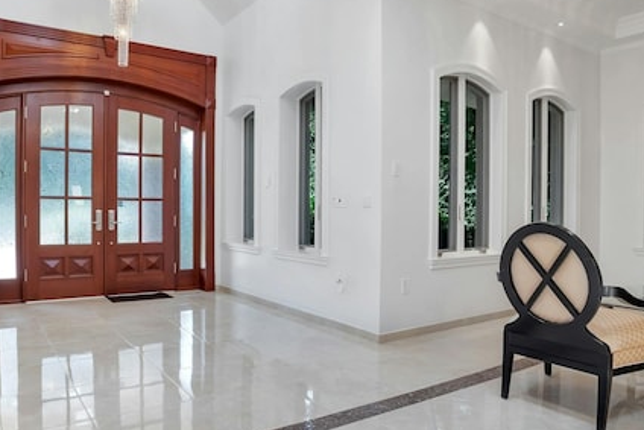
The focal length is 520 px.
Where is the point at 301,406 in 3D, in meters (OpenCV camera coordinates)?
(-0.12, 1.05, 2.86)

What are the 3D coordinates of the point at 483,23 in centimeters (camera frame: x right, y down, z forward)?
(157, -187, 513)

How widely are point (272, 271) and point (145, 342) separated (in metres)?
1.84

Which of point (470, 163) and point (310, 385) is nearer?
point (310, 385)

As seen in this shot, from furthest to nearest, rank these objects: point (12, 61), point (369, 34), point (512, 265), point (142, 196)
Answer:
point (142, 196) > point (12, 61) > point (369, 34) > point (512, 265)

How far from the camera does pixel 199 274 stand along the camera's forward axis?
6656 mm

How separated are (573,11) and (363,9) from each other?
2616 millimetres

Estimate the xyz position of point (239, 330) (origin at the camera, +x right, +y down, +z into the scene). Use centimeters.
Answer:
(-74, 102, 455)

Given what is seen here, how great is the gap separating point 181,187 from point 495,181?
3.74 meters

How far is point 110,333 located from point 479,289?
11.2 ft

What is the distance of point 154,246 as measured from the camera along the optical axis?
249 inches

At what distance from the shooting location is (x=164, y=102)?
6344 millimetres

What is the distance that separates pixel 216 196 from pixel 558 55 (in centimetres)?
439

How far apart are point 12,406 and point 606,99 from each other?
6908 mm

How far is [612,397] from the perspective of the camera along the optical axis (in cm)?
312

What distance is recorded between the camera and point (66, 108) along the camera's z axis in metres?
5.71

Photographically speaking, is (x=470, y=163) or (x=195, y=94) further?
(x=195, y=94)

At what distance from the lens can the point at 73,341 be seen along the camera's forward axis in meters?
4.03

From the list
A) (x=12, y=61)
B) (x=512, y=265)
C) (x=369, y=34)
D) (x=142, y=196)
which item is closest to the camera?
(x=512, y=265)

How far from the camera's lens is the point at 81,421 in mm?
2579

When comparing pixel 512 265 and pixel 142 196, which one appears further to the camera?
pixel 142 196

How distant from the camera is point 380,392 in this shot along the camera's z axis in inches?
123

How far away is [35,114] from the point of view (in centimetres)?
553
